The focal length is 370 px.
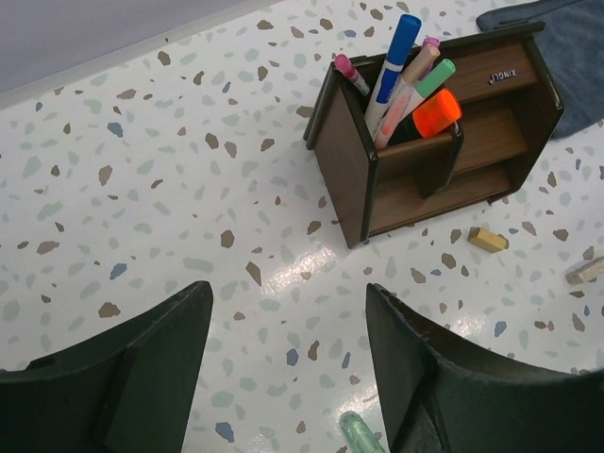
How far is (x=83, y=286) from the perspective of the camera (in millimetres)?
352

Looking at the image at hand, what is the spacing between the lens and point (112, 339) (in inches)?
3.41

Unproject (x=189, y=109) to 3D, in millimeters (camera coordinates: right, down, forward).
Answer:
(-133, -135, 411)

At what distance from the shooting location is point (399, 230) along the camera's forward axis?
15.97 inches

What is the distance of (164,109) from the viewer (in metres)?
0.408

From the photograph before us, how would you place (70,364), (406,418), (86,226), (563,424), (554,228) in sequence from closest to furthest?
(563,424), (70,364), (406,418), (86,226), (554,228)

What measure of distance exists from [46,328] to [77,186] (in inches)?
5.59

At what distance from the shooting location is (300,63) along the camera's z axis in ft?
1.454

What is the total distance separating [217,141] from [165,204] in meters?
0.089

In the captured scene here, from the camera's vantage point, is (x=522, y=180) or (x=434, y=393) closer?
(x=434, y=393)

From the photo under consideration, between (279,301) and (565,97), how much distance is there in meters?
0.436

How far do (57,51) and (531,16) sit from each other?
59.4cm

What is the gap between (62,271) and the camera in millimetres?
353

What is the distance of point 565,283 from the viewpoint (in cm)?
41.4

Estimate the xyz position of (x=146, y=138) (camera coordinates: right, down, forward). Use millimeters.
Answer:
(-175, -99, 397)

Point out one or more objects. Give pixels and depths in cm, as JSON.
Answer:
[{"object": "wooden organizer", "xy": [344, 171], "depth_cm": 33.3}]

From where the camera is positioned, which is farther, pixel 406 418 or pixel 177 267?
pixel 177 267

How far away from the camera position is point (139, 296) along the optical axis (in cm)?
35.6
